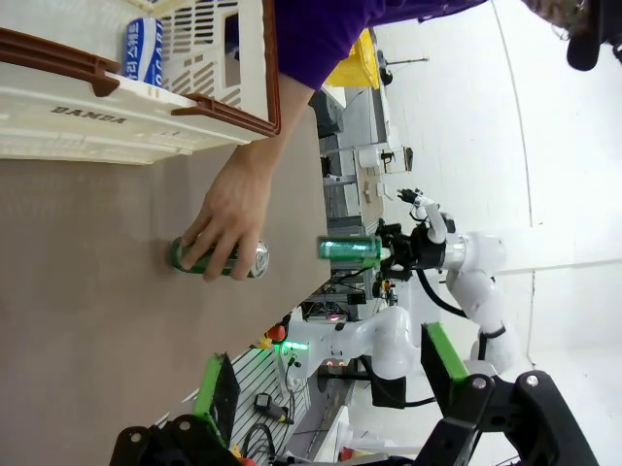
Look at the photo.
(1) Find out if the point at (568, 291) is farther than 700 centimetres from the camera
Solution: No
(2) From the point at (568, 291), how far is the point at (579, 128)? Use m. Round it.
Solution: About 2.33 metres apart.
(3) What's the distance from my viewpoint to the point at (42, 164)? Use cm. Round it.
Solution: Roughly 27 centimetres from the viewpoint.
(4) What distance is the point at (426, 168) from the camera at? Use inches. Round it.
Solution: Approximately 187 inches.
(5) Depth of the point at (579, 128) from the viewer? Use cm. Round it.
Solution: The point at (579, 128) sits about 376 centimetres away.
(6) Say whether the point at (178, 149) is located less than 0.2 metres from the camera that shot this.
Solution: No
